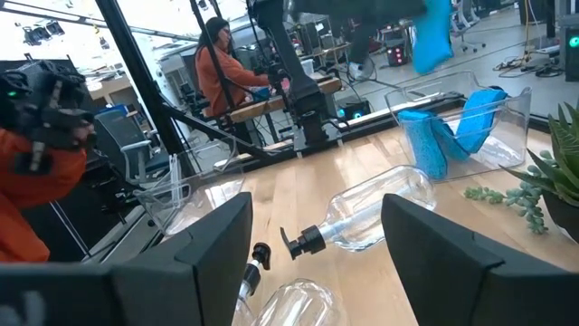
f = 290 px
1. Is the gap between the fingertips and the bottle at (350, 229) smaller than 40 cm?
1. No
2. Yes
2.
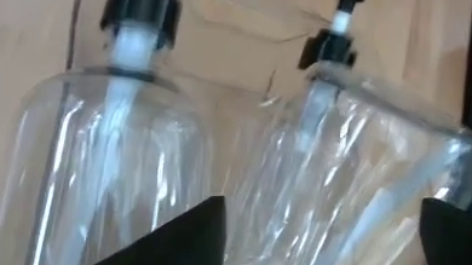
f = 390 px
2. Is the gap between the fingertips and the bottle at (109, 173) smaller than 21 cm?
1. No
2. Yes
2.
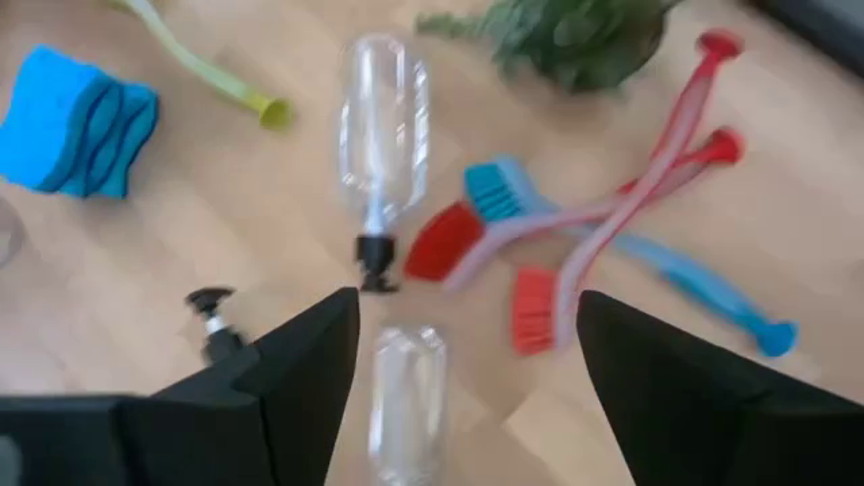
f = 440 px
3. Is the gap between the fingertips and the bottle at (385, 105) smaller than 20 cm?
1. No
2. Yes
1.
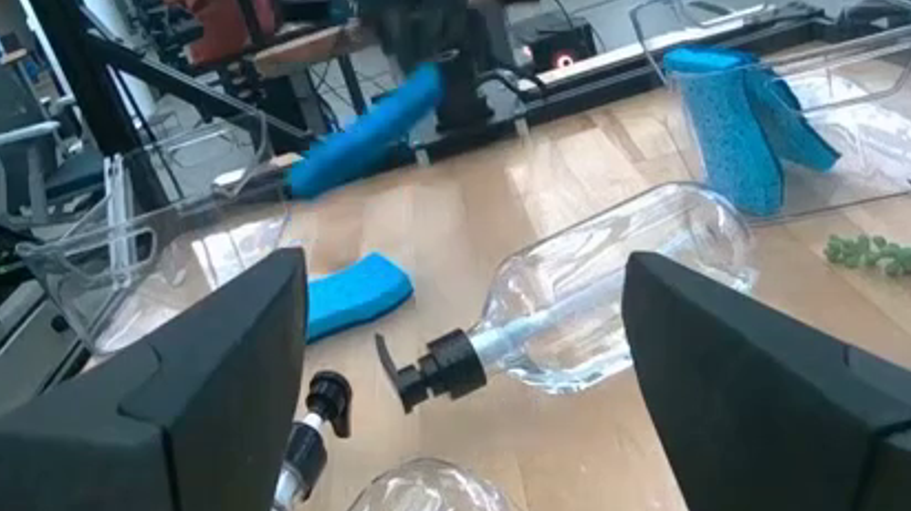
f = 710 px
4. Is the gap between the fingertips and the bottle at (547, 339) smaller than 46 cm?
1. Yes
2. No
1.
